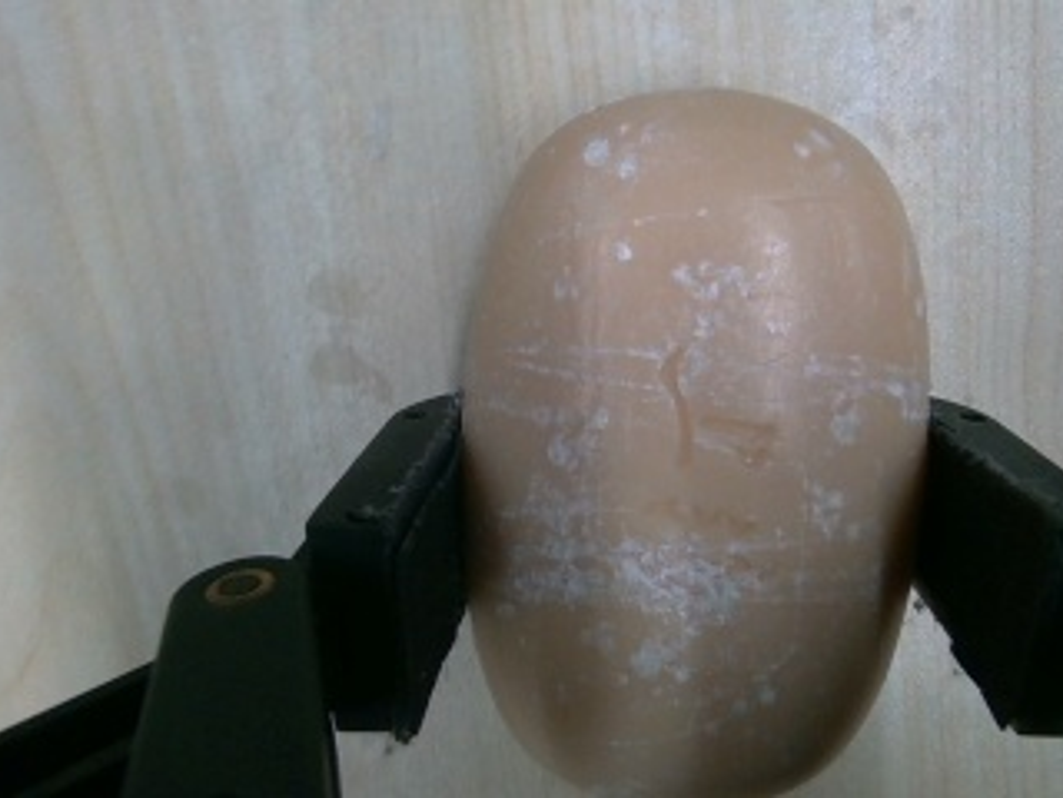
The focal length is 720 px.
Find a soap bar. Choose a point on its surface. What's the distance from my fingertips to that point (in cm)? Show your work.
Where the fingertips would meet: at (682, 447), depth ~ 11.4 cm
Soap bar: at (695, 357), depth ~ 7.1 cm
Ahead = object depth - fingertip depth = 7.1 - 11.4 = -4.3 cm
Right of the fingertips ~ -0.2 cm
Down from the fingertips ~ -1.2 cm
Total distance = sqrt(ahead**2 + right**2 + down**2) = sqrt((-4.3)**2 + (-0.2)**2 + (-1.2)**2) = 4.5 cm
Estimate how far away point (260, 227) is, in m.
0.11
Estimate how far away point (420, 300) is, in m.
0.11
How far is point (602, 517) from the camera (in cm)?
7.4
